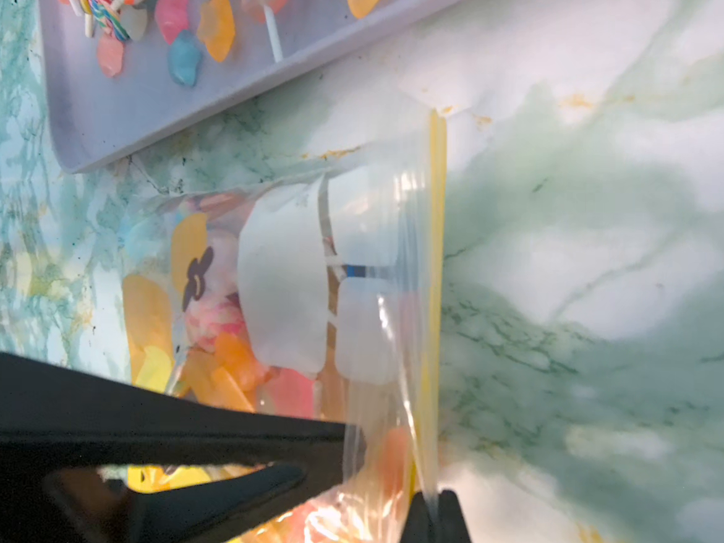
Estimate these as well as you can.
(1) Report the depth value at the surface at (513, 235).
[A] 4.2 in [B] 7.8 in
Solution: [A]
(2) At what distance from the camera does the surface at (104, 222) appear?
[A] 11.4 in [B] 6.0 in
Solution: [A]
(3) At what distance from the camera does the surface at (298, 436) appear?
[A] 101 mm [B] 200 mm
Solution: [A]
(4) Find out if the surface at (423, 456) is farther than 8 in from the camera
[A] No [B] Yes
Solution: [A]
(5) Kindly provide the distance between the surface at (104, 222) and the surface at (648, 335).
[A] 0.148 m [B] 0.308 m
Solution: [B]
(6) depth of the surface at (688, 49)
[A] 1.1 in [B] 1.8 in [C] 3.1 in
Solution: [C]
